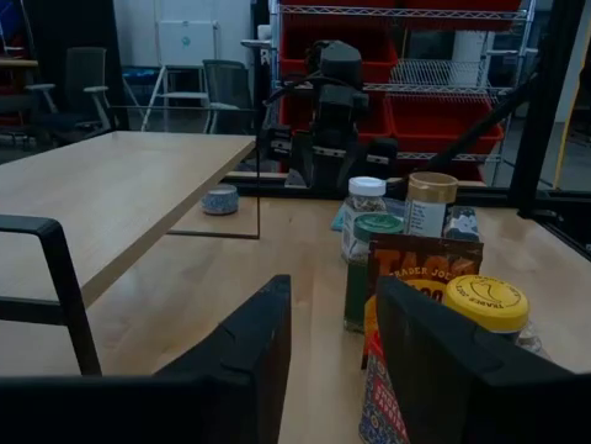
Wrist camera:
Question: Which edge of the image, left or right, is the gripper closer to than the white lid at (368, 186) is?
Answer: Left.

Question: Moving straight from the camera at a steady speed, which of the white lid at (368, 186) or the yellow lid at (484, 297) would be reached later?
Answer: The white lid.

Question: If the arm swaps the places of the white lid at (368, 186) and the yellow lid at (484, 297), which way does the white lid at (368, 186) travel in the image, right or left?
Answer: Right.

Question: If you're looking at the green lid at (385, 223) in the image and want to look at the yellow lid at (484, 297) next, which way do you shift your gaze, right or left?
Answer: Right.

Question: If the yellow lid at (484, 297) were perfectly sharp in this shot, would any blur on the white lid at (368, 186) come from it being behind the focus or in front of the focus?
Answer: Behind the focus.

